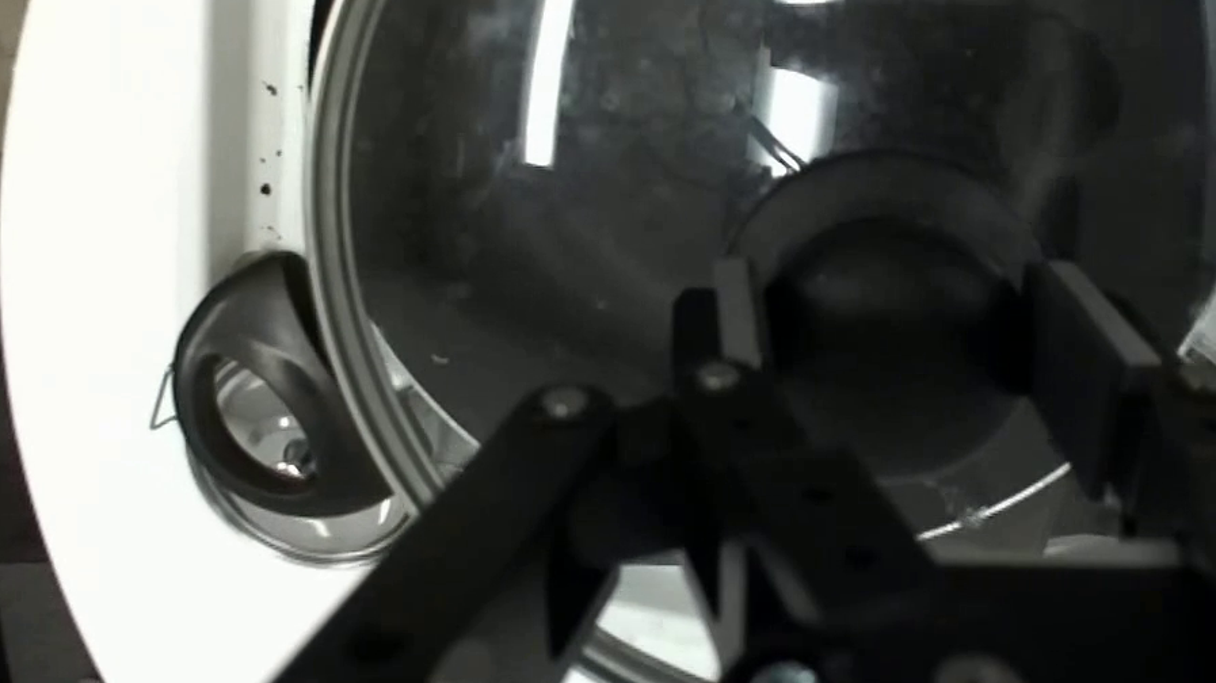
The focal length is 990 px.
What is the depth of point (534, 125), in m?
0.235
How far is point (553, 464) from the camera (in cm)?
10.7
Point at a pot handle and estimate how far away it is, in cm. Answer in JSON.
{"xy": [251, 324], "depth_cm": 31.5}
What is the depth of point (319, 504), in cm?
33.9
